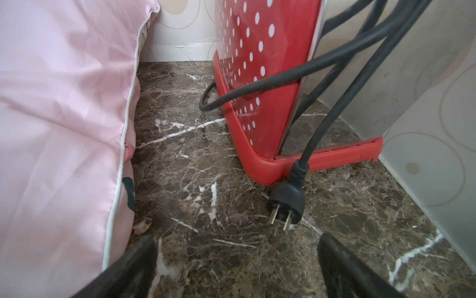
As shown by the wrist cam, the gripper reaches the pink cloth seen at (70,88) in aim by moving up.
The horizontal offset in the image from the tool tip to the pink cloth is 13.4 cm to the left.
In the gripper's forward direction, the gap from the tips to the pink cloth measures 7.4 cm.
